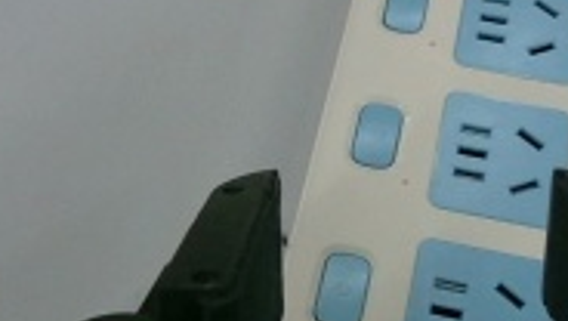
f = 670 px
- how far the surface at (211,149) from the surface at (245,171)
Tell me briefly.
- I'd say 0.5 inches.
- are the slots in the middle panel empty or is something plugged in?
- the slots in the middle panel look empty, with nothing plugged in.
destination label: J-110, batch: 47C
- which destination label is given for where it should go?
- the destination label is J-110.
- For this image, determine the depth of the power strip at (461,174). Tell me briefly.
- It's 6.6 inches away.
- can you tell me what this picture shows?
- it's a close-up of a cream power strip with blue sockets and switches on a plain grey surface, with dark gripper fingers at the edges.
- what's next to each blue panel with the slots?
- there's a small rounded blue button to the left of each slotted panel.
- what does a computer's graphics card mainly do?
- it mainly handles drawing the images that get shown on the screen.
